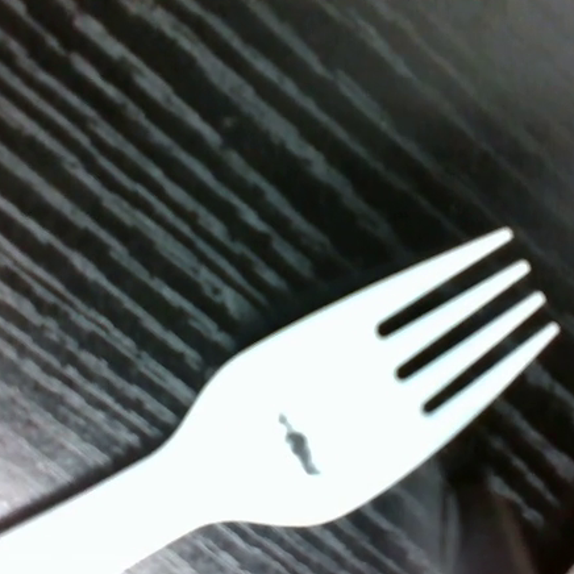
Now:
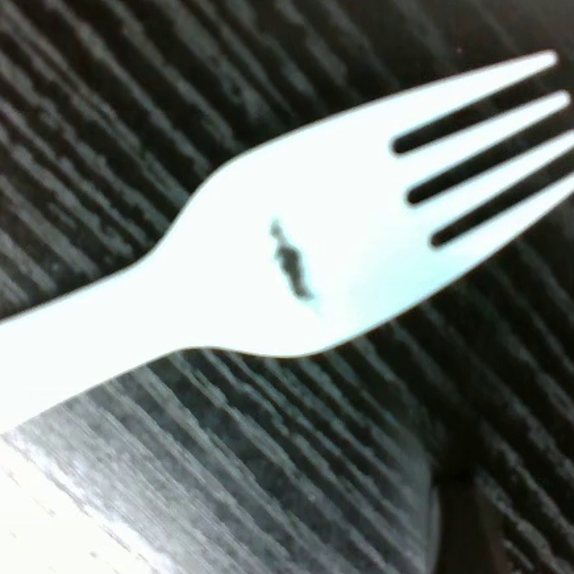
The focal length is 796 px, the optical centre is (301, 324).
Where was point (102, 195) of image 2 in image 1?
[105, 393]
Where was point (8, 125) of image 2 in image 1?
[16, 343]
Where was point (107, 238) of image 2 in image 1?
[114, 431]
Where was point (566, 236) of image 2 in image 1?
[540, 388]
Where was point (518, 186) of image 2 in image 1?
[487, 351]
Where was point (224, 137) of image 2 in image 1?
[211, 331]
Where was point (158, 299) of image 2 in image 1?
[165, 485]
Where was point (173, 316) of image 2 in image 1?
[180, 499]
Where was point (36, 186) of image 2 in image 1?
[45, 393]
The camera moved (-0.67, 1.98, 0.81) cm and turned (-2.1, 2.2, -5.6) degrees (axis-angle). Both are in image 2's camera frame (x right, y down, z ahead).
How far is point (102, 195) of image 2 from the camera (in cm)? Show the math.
Match in image 1: (105, 393)
Lens distortion: small
With the camera's turn undone = (105, 393) rotated by (2.1, -2.2, 5.6) degrees = (68, 343)
Disparity in y = 343 − 195 = 148 px
Pixels from centre = 343 − 324 = 19 px
Depth = (focal length × move down − pixels from centre × move ahead) ÷ disparity = (796 × 1.98 − 19 × 0.81) ÷ 148 = (1576.08 − 15.39) ÷ 148 = 1560.69 ÷ 148 = 10.5 cm
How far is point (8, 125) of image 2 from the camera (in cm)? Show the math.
Match in image 1: (16, 343)
Lens distortion: small
With the camera's turn undone = (16, 343) rotated by (2.1, -2.2, 5.6) degrees = (-18, 284)
Disparity in y = 284 − 125 = 159 px
Pixels from centre = 284 − 324 = -40 px
Depth = (focal length × move down − pixels from centre × move ahead) ÷ disparity = (796 × 1.98 − (-40) × 0.81) ÷ 159 = (1576.08 − (-32.4)) ÷ 159 = 1608.48 ÷ 159 = 10.1 cm
